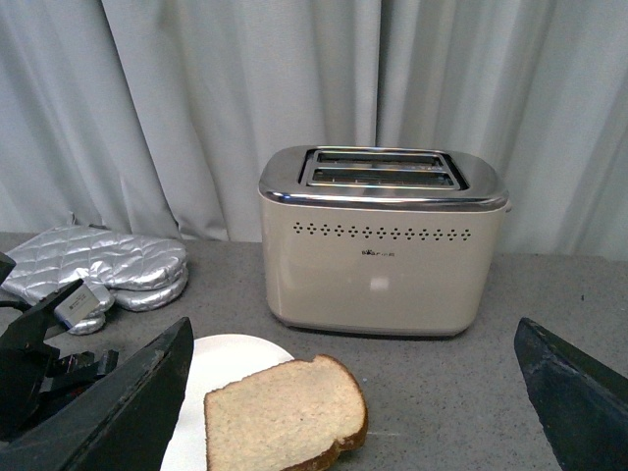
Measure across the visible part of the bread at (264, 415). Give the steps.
True span ≈ 14.4 cm
Edge pixels: (205, 419), (366, 410)
Apparent span = sqrt((366 - 205)^2 + (419 - 410)^2) = 161 px
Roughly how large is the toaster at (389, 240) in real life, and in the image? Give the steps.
True span ≈ 23.4 cm
Edge pixels: (262, 236), (493, 245)
Apparent span = sqrt((493 - 262)^2 + (245 - 236)^2) = 231 px
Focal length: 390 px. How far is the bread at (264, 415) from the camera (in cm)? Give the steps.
Distance from the camera = focal length * true span / apparent span = 390 * 14.4 / 161 = 34.9 cm
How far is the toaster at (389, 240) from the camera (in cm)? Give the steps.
Distance from the camera = focal length * true span / apparent span = 390 * 23.4 / 231 = 39.5 cm
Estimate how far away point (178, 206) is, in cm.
61.0
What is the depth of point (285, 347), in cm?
44.6
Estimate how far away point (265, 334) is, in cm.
46.5
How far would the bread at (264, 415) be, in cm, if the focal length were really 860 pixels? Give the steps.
Distance from the camera = focal length * true span / apparent span = 860 * 14.4 / 161 = 76.9 cm
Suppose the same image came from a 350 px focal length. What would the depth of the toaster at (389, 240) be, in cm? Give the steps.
Distance from the camera = focal length * true span / apparent span = 350 * 23.4 / 231 = 35.5 cm
